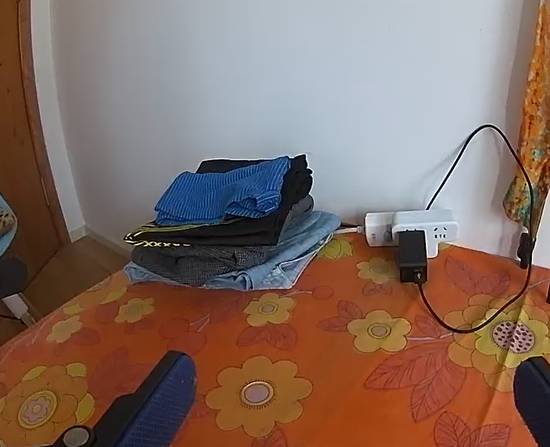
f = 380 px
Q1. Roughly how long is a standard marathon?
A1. A standard marathon is about 42.2 kilometres long.

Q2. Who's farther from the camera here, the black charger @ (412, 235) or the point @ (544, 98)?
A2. black charger

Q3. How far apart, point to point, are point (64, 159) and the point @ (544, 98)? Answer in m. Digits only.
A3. 1.842

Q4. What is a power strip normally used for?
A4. Plugging in several electrical devices

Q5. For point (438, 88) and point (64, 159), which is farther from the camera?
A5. point (64, 159)

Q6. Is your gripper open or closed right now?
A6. It's open.

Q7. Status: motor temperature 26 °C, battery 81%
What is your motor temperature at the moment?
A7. My motor temperature is 26 °C.

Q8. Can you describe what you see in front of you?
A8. I see a surface covered with an orange floral cloth, with a pile of folded clothes near a pale wall. To the right of the pile is a white power strip with a black adapter and a black cable. Parts of my gripper show at the bottom of the view, and there is something brown and wooden at the far left.

